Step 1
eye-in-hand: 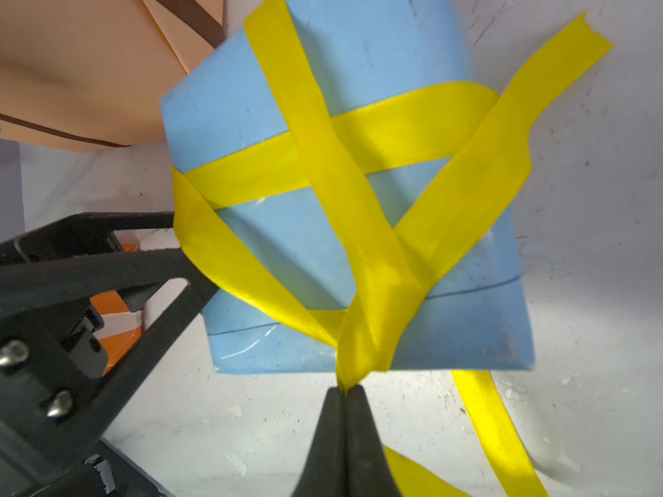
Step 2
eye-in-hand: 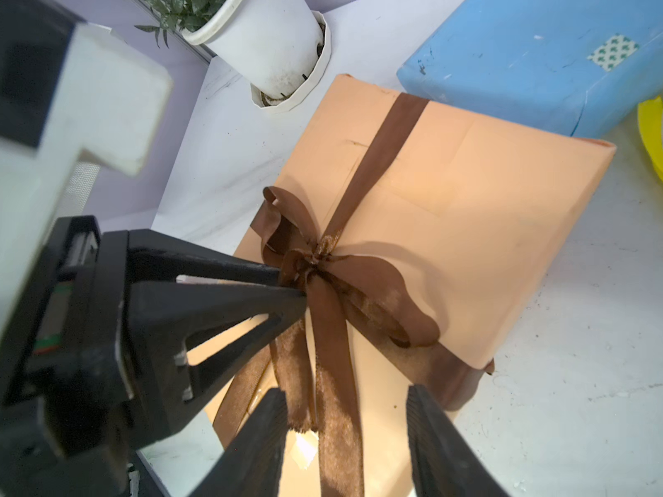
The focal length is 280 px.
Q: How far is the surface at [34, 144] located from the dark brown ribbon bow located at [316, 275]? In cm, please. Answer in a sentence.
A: A string stretched from the surface at [34, 144] to the dark brown ribbon bow located at [316, 275] would measure 11.2 cm.
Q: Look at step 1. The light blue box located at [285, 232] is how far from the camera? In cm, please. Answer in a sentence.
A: The scene depth at the light blue box located at [285, 232] is 10.5 cm.
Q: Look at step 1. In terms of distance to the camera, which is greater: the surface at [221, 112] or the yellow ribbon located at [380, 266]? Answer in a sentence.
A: Comparing the yellow ribbon located at [380, 266] and the surface at [221, 112], the more distant object is the surface at [221, 112].
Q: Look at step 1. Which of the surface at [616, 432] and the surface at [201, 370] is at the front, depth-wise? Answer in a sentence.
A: In the comparison between the surface at [616, 432] and the surface at [201, 370], the closer to the camera is the surface at [616, 432].
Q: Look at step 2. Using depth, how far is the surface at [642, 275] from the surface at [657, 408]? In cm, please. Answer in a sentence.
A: The real-world distance between the surface at [642, 275] and the surface at [657, 408] is approximately 7.7 cm.
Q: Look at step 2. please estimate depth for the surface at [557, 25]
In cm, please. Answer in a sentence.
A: The z-distance from the camera to the surface at [557, 25] is 17.4 cm.
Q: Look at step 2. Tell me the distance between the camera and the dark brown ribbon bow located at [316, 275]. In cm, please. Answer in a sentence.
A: In camera coordinates, the dark brown ribbon bow located at [316, 275] has a depth of 15.4 cm.
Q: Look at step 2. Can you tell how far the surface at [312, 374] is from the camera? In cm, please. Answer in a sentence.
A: The range from the camera to the surface at [312, 374] is 15.0 cm.
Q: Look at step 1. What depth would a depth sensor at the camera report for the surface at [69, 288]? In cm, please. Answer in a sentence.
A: The surface at [69, 288] sits 9.1 cm from the camera.
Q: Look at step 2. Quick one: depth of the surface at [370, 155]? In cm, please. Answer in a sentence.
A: The estimated depth of the surface at [370, 155] from the camera is 16.4 cm.
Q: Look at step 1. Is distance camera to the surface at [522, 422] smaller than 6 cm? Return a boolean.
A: False
